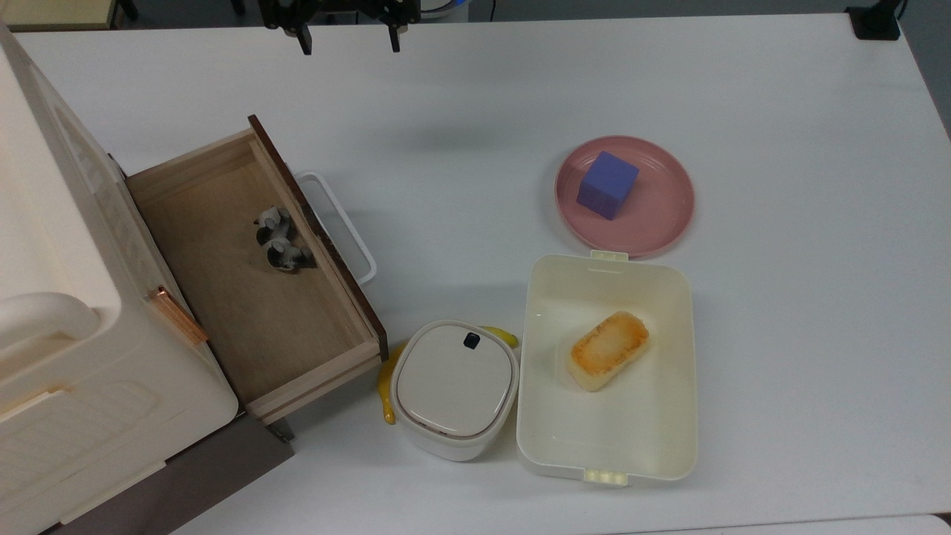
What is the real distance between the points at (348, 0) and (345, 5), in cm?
2.0
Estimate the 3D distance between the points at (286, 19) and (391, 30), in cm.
10.2
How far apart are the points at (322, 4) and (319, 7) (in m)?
0.004
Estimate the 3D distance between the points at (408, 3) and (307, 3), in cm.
9.2
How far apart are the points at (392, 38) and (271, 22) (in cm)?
11.7
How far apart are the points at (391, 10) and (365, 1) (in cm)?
4.1
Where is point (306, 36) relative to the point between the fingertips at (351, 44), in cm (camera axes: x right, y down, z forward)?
-4.4, -0.3, -1.5
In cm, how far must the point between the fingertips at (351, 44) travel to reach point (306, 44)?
4.6
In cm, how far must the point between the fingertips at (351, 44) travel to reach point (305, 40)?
4.7
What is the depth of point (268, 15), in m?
0.630
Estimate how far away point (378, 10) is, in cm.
62.4
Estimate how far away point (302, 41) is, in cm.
66.9
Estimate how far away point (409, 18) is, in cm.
63.9
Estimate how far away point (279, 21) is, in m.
0.646
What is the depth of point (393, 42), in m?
0.673
